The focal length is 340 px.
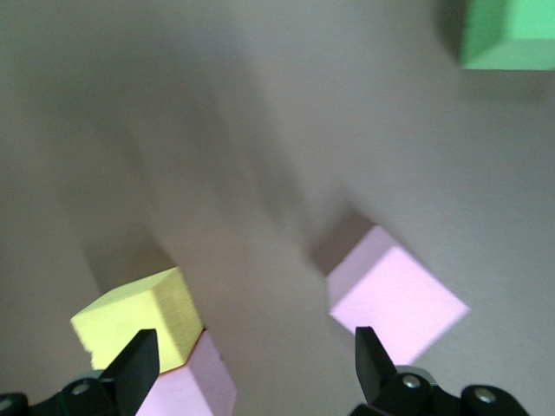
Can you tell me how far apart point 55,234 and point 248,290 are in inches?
6.91

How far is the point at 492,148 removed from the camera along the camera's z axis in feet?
0.808

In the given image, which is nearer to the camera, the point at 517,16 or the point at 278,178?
the point at 517,16

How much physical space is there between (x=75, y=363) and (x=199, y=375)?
145 mm

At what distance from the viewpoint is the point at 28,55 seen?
10.81 inches

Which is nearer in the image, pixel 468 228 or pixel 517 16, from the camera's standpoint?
pixel 517 16

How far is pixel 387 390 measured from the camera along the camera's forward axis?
0.330ft

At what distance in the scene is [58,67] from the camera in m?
0.273

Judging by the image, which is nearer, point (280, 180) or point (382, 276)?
point (382, 276)

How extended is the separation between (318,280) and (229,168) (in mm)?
115

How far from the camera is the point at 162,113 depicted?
0.881ft

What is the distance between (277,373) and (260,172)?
17.2 centimetres

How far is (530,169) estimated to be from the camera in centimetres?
24.5

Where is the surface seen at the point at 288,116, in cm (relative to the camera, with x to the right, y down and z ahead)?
(0.7, -7.2, 25.9)

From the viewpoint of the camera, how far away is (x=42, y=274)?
0.971 ft

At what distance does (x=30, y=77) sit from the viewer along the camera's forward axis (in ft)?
0.907

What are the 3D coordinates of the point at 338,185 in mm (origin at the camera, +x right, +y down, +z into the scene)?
(46, -18, 261)
